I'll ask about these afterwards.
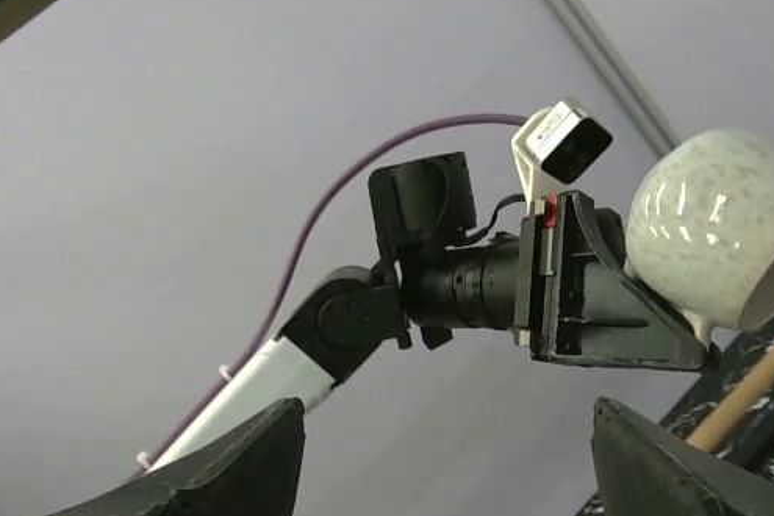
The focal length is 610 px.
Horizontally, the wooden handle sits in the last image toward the right.
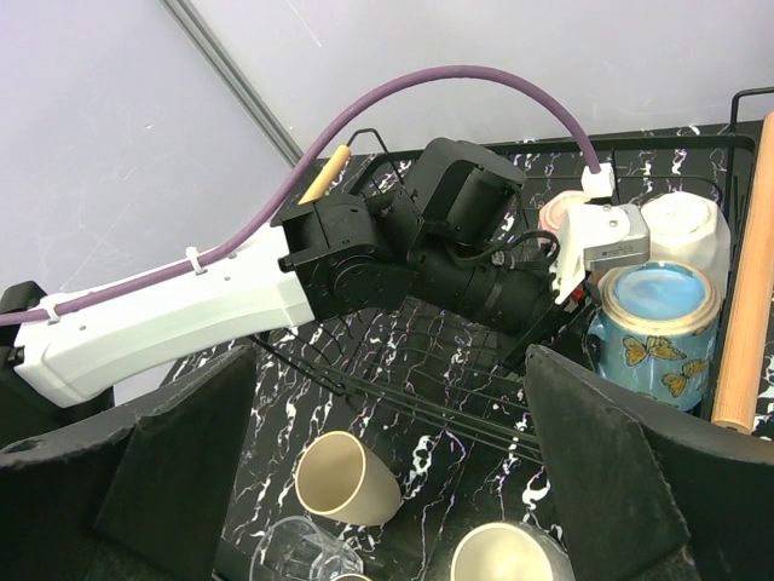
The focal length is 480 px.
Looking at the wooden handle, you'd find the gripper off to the left in this shot.
